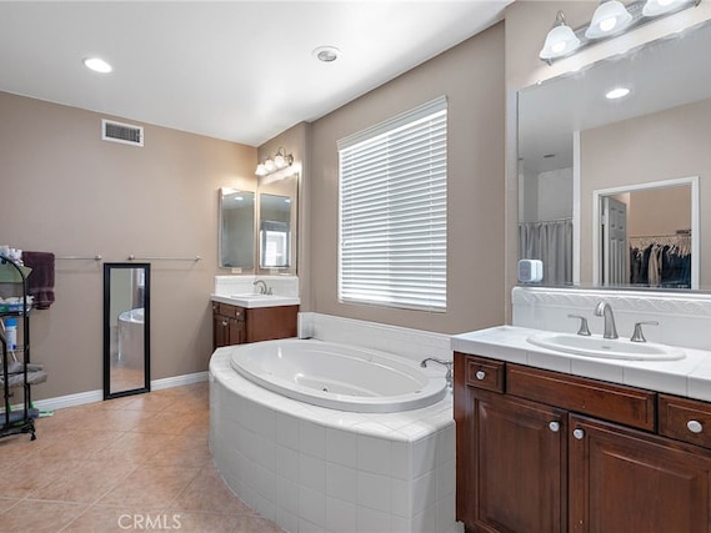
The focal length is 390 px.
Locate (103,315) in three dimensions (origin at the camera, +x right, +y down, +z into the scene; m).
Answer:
(-2.30, 0.44, 3.49)

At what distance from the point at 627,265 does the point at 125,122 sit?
4.06 meters

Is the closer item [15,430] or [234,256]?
[15,430]

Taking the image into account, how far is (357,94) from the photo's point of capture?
10.2ft

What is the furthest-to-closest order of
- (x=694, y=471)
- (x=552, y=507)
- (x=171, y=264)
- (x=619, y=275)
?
1. (x=171, y=264)
2. (x=619, y=275)
3. (x=552, y=507)
4. (x=694, y=471)

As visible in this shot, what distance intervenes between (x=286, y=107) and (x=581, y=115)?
7.64 feet

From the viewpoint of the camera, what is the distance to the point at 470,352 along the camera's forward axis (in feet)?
5.52

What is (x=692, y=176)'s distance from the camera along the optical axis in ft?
5.12

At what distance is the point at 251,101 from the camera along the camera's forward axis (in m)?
3.25

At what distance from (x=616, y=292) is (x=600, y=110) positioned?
830mm

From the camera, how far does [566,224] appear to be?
1917 millimetres

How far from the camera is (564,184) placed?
1923 mm

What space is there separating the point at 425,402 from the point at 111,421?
8.50 ft

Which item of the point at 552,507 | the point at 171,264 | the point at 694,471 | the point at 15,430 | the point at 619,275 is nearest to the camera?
the point at 694,471

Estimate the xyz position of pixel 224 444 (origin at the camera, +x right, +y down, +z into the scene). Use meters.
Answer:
(-0.76, 1.03, 2.23)

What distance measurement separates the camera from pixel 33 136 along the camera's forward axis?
3.15 m

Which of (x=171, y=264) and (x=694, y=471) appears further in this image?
(x=171, y=264)

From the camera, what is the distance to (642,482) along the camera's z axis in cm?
123

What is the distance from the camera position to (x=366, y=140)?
314 centimetres

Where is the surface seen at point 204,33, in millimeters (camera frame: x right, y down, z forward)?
(-891, -1373, 2277)

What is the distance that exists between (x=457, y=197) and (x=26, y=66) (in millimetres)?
3071

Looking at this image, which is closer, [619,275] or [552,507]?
[552,507]

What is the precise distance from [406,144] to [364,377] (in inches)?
67.4
